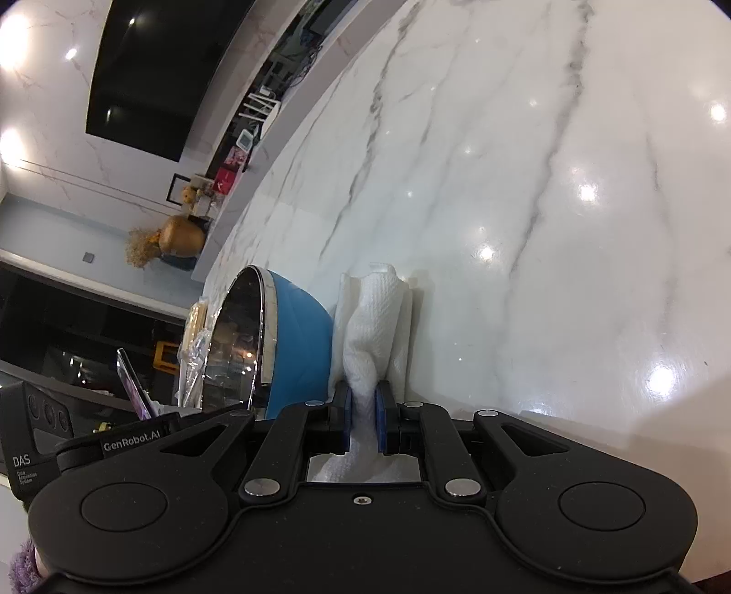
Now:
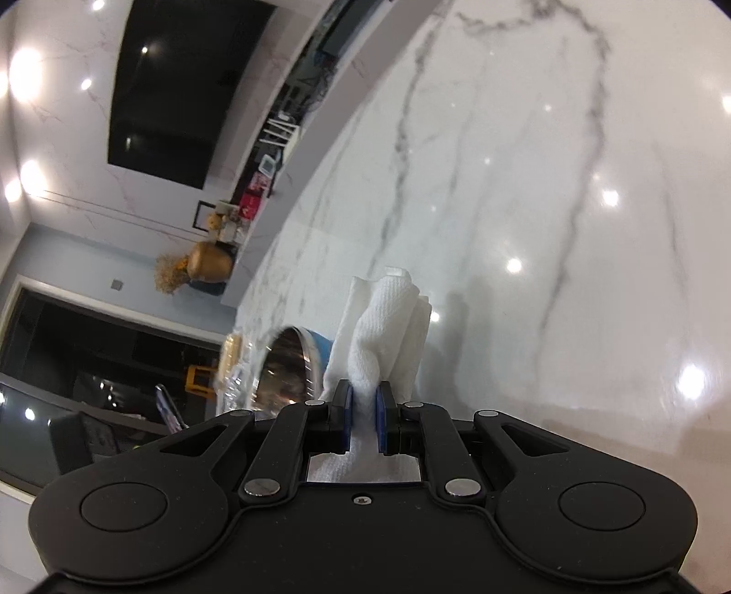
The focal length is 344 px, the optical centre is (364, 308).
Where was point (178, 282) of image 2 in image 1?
[149, 255]
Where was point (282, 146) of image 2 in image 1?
[261, 122]
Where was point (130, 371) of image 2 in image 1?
[99, 346]
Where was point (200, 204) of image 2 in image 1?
[175, 176]
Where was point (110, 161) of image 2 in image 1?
[88, 131]
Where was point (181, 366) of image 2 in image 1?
[150, 343]
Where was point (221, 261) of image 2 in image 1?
[194, 235]
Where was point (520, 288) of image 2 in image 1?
[490, 228]
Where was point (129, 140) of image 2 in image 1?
[110, 111]
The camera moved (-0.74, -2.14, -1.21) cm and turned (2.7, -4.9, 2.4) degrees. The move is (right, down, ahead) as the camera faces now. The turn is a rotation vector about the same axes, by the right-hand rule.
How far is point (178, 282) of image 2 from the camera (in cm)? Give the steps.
In image 1: (149, 255)
Lens distortion: too large to triangulate
Estimated depth ≈ 233.3 cm
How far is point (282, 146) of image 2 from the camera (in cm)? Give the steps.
In image 1: (261, 122)
Lens distortion: too large to triangulate
Estimated depth ≈ 159.3 cm
